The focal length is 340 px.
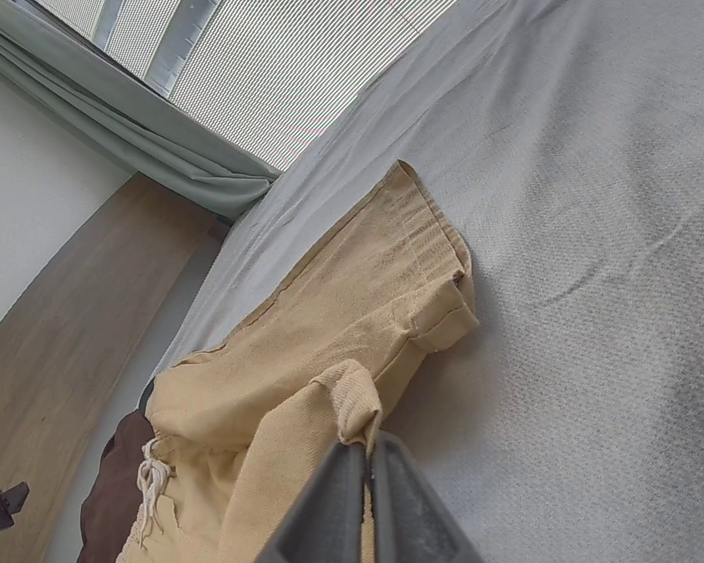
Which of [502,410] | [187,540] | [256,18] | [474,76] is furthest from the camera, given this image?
[256,18]

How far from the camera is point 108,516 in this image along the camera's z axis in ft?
1.216

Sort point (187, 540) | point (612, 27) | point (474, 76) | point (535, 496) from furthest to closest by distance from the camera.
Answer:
point (474, 76)
point (187, 540)
point (612, 27)
point (535, 496)

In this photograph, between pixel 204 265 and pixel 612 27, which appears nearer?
pixel 612 27

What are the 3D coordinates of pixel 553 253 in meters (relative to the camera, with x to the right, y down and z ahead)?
(0.083, -0.011, 0.127)

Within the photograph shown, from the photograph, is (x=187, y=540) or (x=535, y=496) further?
(x=187, y=540)

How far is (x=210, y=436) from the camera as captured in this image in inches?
8.18

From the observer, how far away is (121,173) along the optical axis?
1.194 metres

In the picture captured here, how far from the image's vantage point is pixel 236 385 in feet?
0.846

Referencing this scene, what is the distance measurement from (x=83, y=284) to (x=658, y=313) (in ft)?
4.142

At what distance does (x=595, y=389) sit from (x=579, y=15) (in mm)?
302

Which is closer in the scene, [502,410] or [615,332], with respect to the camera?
[615,332]

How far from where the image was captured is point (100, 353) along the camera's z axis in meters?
0.869

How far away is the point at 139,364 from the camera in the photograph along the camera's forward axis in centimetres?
93.8

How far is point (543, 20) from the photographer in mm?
246

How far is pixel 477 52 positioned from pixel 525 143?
9.92 inches

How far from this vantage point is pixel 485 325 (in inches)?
5.47

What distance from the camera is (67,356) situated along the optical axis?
2.621ft

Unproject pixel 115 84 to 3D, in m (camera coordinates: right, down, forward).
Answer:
(-0.854, -0.684, 0.953)

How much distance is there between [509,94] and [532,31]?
0.367 ft

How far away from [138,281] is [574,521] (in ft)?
4.118

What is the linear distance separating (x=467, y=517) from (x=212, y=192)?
4.290ft

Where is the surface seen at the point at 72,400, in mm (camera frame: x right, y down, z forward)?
(-765, 336, 757)
